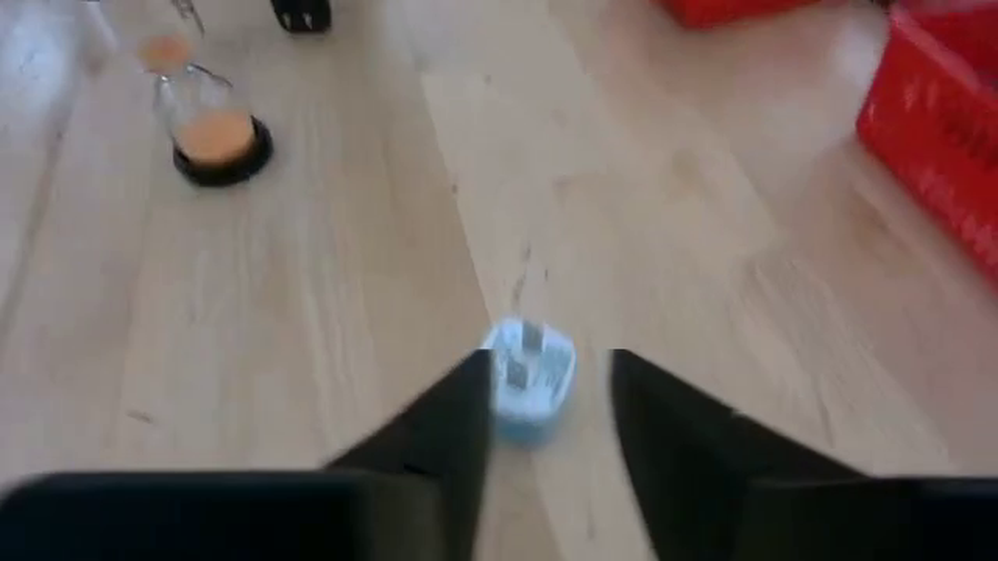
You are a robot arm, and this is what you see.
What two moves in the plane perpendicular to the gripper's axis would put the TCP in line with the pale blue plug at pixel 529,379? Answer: left 2 mm, down 32 mm
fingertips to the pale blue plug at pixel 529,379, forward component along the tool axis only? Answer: 49 mm
